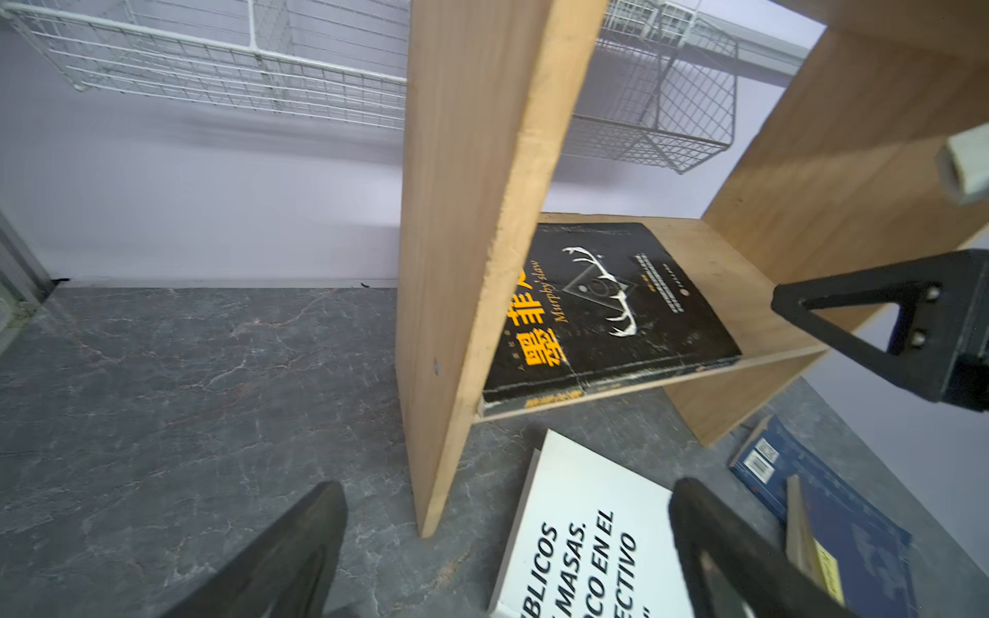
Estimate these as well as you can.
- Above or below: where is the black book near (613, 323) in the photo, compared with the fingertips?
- above
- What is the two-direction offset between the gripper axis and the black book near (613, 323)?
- 82 mm to the right; 33 mm down
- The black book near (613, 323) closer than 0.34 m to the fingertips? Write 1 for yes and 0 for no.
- 1
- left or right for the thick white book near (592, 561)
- right
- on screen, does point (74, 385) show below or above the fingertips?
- above
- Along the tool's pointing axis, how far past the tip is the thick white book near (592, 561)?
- 121 mm
